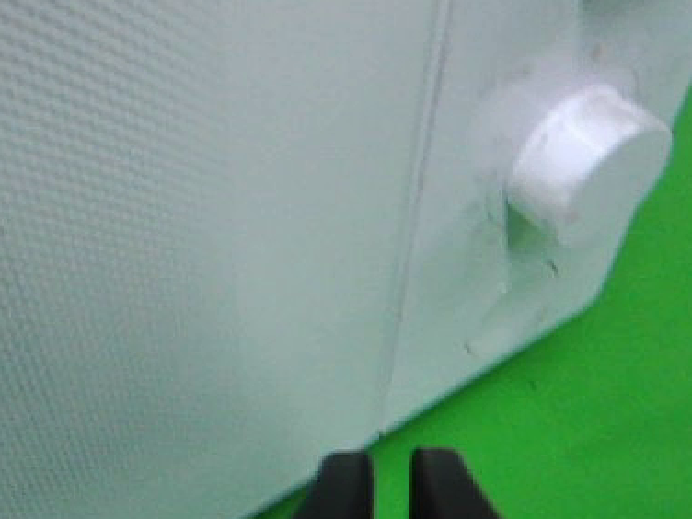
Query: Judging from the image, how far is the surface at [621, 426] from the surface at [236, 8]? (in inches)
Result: 8.7 inches
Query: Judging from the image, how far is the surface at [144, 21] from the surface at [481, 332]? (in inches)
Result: 6.4 inches
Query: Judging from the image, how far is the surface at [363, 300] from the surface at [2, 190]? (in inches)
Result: 4.0 inches
